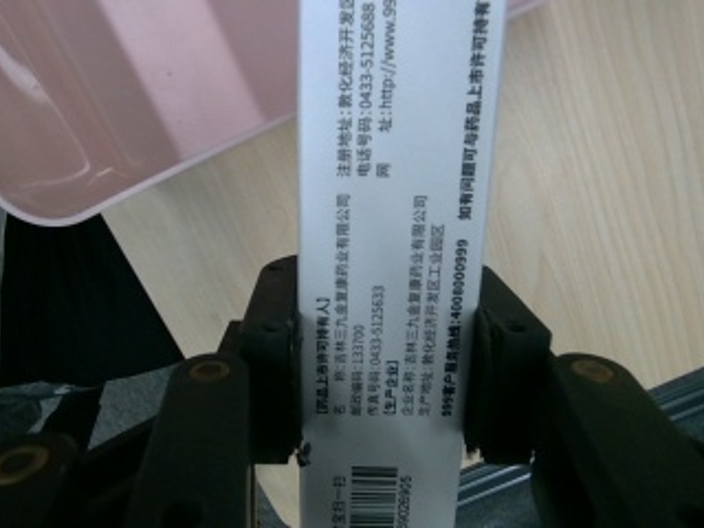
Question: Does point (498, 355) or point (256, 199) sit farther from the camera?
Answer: point (256, 199)

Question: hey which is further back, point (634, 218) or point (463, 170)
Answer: point (634, 218)

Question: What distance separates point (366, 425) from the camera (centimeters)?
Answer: 9.1

